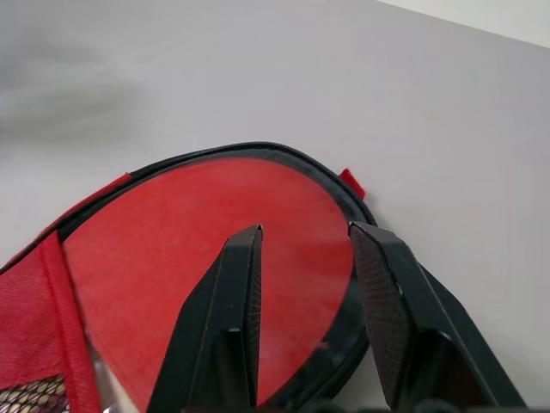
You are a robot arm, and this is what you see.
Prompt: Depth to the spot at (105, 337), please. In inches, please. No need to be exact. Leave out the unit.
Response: 6

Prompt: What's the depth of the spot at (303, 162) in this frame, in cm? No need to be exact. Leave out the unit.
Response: 20

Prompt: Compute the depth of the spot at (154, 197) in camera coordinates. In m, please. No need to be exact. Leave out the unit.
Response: 0.20

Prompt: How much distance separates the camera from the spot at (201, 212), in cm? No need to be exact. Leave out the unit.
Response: 17

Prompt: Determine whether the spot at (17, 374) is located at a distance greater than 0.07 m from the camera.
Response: Yep.

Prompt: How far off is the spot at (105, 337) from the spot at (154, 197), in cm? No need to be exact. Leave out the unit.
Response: 8

